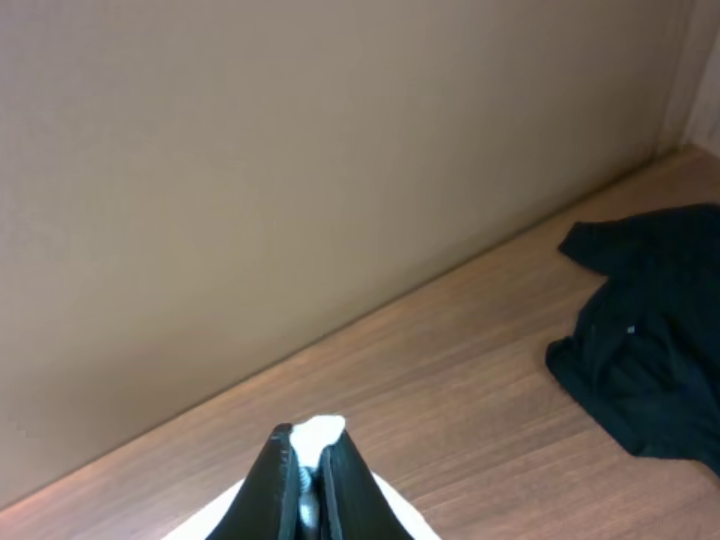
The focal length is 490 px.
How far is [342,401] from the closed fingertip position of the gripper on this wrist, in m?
0.524

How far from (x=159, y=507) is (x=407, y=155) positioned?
0.526m

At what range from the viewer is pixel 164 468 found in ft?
2.066

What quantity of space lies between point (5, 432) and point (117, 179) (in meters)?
0.402

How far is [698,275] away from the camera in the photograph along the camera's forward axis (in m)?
0.528

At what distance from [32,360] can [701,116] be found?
32.20 inches

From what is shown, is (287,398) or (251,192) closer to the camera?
(251,192)

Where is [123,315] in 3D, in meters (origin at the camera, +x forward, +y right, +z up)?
(0.494, -0.250, -0.049)

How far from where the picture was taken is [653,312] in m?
0.521

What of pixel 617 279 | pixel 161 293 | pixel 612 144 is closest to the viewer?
pixel 161 293

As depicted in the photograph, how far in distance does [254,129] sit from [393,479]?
0.386 m

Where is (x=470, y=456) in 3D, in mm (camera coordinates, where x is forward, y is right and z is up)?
(517, 113, -194)

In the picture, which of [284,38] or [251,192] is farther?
[251,192]

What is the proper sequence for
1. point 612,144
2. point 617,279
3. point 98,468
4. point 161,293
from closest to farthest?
point 161,293, point 617,279, point 612,144, point 98,468

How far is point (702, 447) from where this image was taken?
1.474 ft

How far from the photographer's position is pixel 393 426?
564 millimetres

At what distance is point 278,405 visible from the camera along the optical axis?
0.630 m

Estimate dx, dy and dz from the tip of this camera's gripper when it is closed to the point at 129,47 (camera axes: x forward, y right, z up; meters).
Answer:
(0.220, -0.147, 0.185)

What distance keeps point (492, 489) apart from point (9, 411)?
1.785ft

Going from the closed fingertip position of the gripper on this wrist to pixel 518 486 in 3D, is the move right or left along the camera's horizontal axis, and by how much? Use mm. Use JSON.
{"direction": "right", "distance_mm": 161}

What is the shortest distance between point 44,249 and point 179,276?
0.126 meters

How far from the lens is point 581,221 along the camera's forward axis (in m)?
0.642

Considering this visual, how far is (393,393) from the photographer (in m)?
0.588

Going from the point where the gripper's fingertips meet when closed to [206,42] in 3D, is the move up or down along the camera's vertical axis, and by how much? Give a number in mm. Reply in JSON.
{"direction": "up", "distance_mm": 195}

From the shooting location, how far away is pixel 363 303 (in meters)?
0.648

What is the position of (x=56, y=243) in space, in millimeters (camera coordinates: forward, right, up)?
(399, -264, 23)
